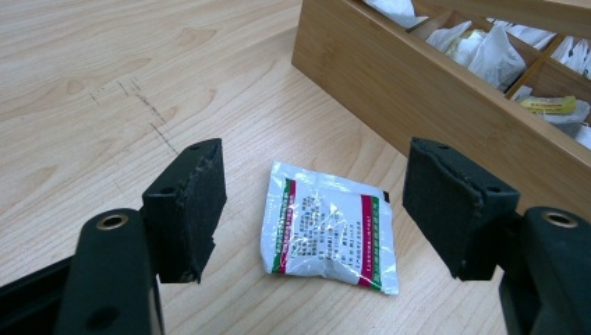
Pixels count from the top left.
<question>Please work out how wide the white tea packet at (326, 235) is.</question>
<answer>It's about 3.1 inches across.</answer>
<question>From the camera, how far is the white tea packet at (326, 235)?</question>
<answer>The white tea packet at (326, 235) sits about 6.8 inches away.</answer>
